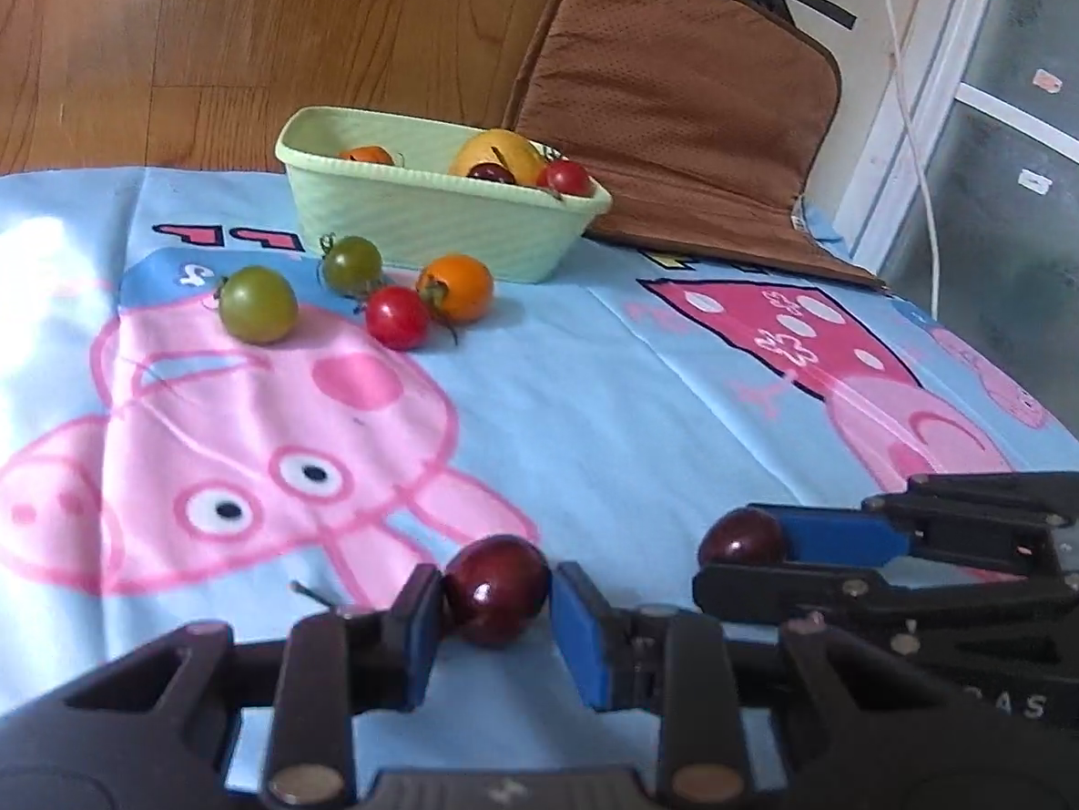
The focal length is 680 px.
In photo terms, if a rope tied to the cartoon-print cloth at (26, 460) is pulled leftwards, does the cartoon-print cloth at (26, 460) move toward the centre or away from the centre?
Away from the centre.
Suppose the right side of the image were blacked out. Would the part of the cartoon-print cloth at (26, 460) be hidden?
No.
